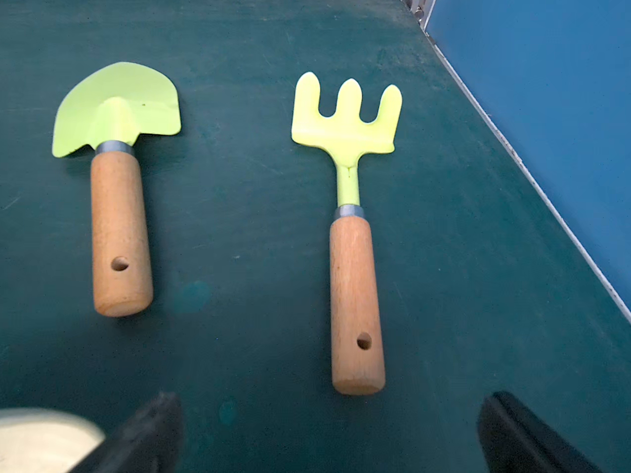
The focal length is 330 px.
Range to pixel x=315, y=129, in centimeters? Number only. 23.4
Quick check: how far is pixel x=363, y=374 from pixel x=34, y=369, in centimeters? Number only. 14.5
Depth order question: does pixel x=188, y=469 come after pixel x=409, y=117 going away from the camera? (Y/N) N
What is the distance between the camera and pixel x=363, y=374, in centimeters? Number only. 14.6
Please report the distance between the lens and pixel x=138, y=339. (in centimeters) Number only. 16.1
